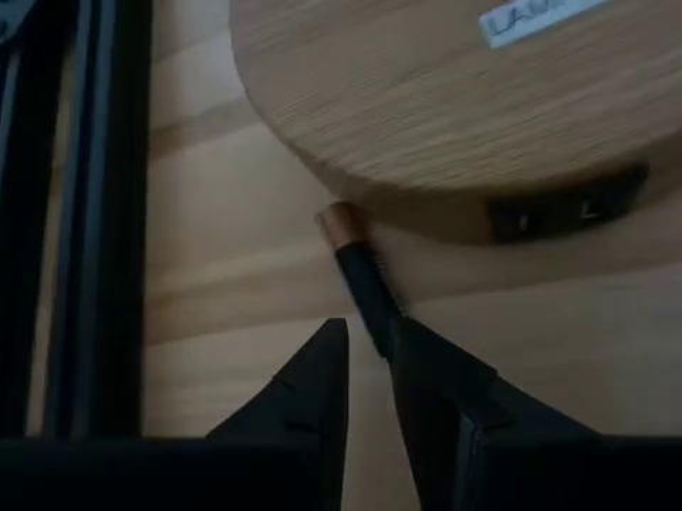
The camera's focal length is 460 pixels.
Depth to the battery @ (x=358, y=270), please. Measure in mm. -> 122
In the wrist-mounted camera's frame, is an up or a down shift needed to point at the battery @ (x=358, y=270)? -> up
